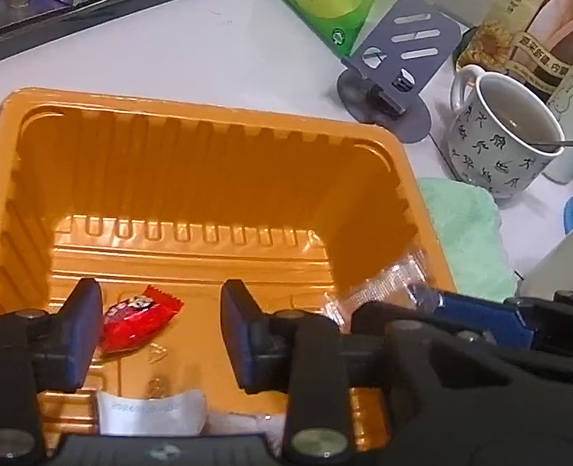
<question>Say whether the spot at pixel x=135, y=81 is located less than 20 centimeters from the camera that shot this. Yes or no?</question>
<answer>No.</answer>
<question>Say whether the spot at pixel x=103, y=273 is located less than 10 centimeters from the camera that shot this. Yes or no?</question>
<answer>No.</answer>
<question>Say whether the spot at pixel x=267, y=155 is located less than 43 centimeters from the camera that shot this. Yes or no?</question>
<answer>Yes.</answer>
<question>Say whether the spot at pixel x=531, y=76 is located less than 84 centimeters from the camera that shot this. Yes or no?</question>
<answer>Yes.</answer>
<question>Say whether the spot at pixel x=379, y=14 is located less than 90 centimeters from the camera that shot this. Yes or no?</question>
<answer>Yes.</answer>
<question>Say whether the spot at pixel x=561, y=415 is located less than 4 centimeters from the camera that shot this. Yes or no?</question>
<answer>No.</answer>
